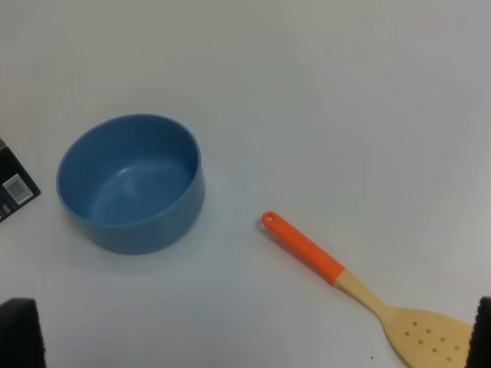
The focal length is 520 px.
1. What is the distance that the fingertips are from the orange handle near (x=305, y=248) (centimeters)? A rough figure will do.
approx. 28 cm
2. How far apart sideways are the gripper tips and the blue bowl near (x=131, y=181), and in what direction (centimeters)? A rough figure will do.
left: 10 cm
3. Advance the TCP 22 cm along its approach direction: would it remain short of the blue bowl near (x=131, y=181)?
yes
